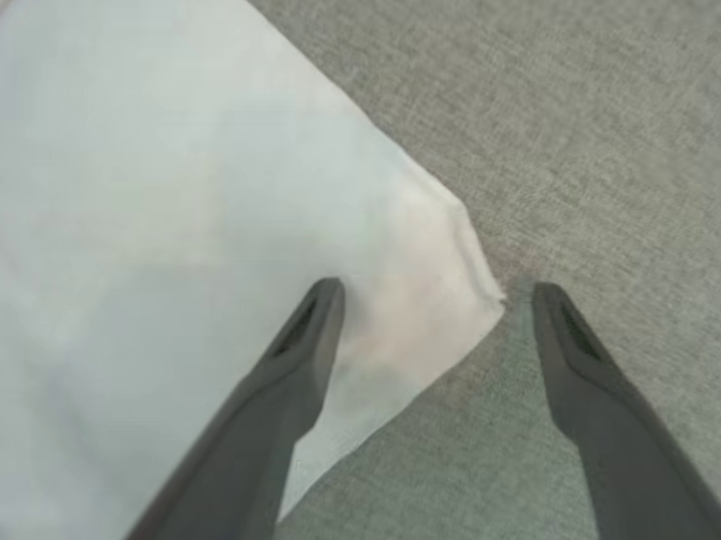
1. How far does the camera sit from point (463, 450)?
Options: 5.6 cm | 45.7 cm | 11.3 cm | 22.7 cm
11.3 cm
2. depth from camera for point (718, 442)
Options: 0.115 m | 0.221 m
0.115 m
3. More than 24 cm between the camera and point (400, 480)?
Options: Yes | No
No
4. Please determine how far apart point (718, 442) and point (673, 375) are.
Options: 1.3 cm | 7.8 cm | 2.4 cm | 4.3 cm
2.4 cm
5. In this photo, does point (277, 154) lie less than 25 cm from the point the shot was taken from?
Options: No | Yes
Yes
